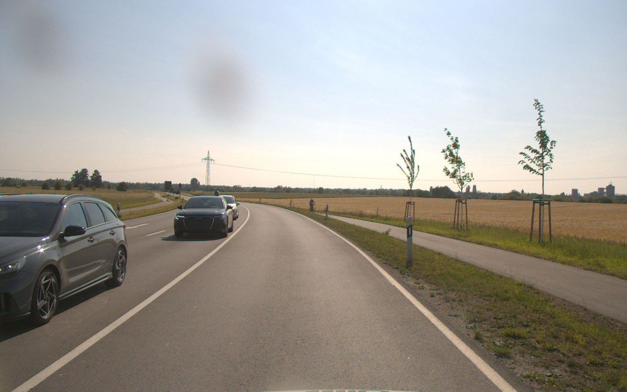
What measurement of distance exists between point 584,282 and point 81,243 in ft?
31.8

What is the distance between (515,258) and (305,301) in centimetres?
962

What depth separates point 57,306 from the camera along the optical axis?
21.8 ft

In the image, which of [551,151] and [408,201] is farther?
[408,201]

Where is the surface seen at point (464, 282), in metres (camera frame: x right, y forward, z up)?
(2.67, 9.35, -1.45)

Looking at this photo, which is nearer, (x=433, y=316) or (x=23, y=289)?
(x=23, y=289)

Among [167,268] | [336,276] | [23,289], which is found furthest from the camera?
[167,268]

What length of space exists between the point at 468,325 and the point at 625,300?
13.6ft

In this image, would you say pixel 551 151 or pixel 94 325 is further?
pixel 551 151

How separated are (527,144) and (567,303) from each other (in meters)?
14.5

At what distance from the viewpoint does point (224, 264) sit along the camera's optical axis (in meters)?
11.8

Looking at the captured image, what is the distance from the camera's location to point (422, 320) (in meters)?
6.50

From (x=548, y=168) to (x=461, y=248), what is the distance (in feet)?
21.0

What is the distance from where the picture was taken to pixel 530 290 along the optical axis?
9.01 metres

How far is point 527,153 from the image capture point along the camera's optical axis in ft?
72.2

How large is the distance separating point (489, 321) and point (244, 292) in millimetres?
3738

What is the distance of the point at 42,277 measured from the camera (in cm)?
613

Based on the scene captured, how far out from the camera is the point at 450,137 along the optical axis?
1258 inches

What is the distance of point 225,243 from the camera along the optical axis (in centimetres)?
1651

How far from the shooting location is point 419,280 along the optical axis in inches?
385

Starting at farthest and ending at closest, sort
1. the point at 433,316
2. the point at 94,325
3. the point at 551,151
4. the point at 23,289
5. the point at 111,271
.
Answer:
the point at 551,151 → the point at 111,271 → the point at 433,316 → the point at 94,325 → the point at 23,289

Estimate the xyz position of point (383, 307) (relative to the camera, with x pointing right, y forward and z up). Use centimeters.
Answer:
(97, 735, -147)

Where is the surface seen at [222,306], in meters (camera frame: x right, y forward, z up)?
(-1.24, 7.26, -1.43)
